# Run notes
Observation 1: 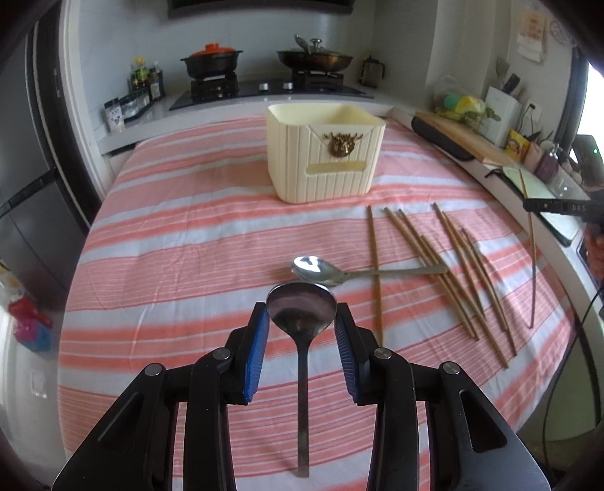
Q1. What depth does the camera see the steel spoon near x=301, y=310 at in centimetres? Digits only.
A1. 11.8

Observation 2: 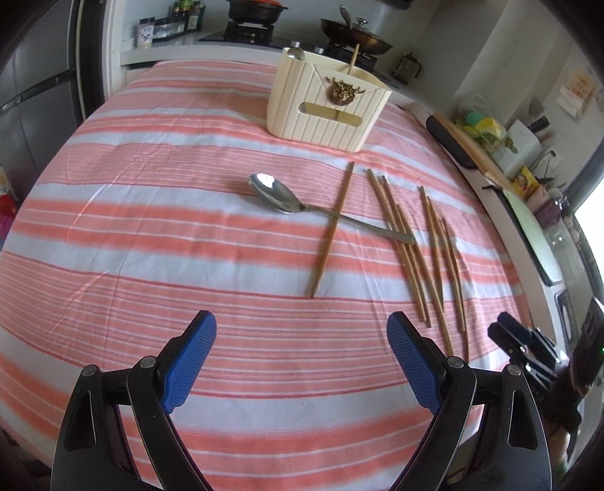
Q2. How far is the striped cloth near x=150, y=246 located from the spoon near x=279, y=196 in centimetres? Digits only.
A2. 13.5

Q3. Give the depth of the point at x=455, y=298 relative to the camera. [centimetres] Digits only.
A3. 25.2

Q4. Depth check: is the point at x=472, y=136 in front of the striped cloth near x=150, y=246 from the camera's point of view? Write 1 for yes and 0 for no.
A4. 0

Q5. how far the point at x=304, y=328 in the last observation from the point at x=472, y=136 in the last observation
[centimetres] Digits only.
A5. 101.8

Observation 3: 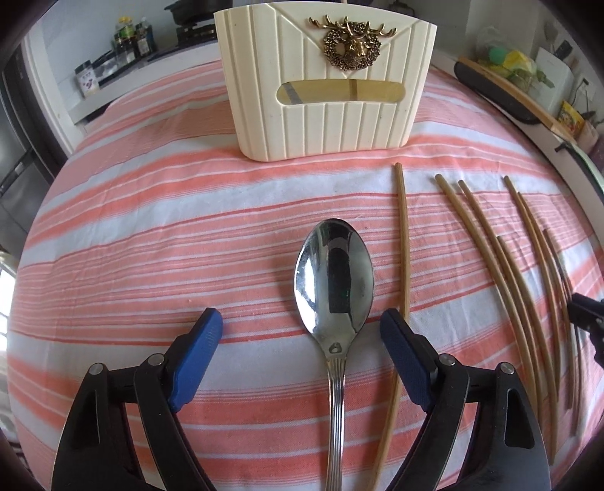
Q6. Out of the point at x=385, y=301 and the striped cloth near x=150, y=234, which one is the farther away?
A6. striped cloth near x=150, y=234

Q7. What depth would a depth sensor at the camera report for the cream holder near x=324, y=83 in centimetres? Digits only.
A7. 12.5

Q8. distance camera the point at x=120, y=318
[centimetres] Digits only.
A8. 11.1

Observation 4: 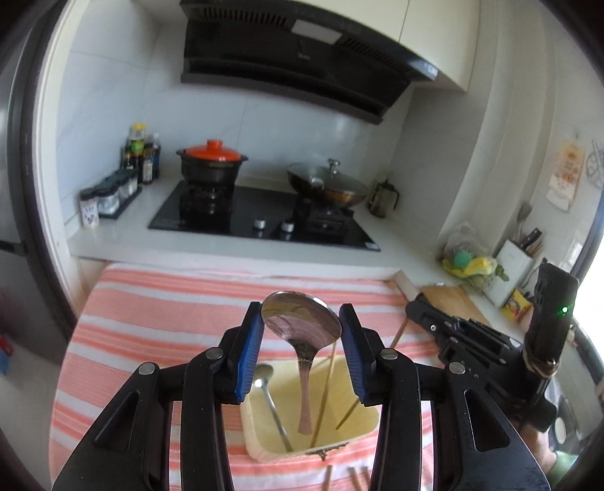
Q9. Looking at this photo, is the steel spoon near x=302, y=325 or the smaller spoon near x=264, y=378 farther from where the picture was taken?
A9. smaller spoon

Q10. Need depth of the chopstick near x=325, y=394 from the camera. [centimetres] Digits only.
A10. 31.1

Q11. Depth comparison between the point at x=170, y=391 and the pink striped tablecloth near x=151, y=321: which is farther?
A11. pink striped tablecloth near x=151, y=321

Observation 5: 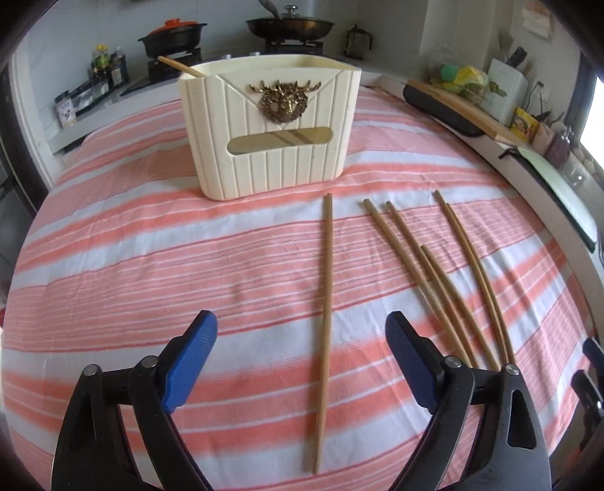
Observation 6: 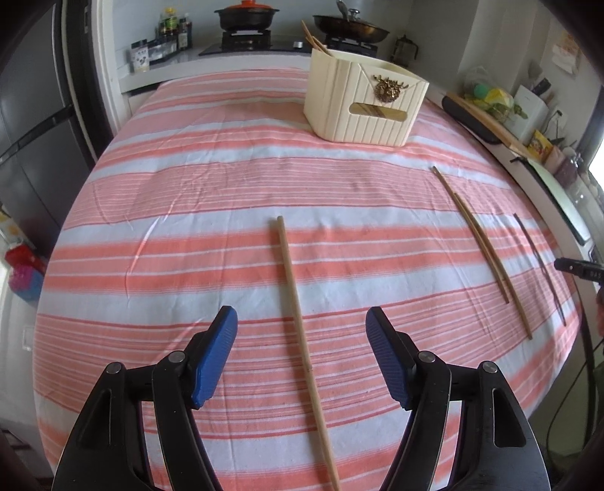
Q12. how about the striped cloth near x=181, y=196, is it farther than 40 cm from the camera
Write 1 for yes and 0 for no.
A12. 0

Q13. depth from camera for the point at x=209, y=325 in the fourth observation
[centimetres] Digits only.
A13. 42.9

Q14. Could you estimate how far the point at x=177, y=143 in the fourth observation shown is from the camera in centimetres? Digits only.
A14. 84.0

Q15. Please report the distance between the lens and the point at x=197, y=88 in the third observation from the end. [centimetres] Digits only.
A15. 73.5

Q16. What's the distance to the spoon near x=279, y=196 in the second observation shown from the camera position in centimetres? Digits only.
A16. 23.4

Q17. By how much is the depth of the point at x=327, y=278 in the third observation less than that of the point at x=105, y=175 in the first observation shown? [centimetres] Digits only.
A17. 42.2

